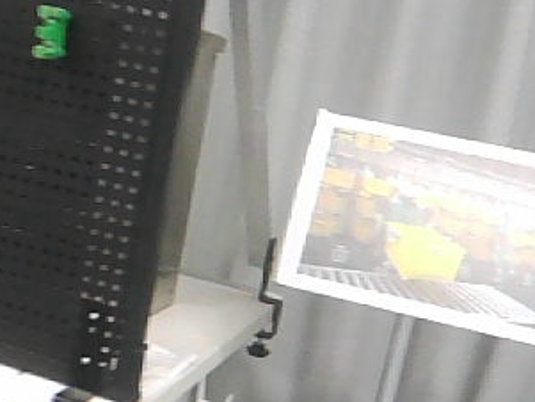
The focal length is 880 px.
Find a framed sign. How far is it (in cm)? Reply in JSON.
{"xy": [425, 225], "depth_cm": 92.5}
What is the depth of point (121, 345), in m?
0.824
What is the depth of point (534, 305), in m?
0.891
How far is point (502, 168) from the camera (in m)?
0.938
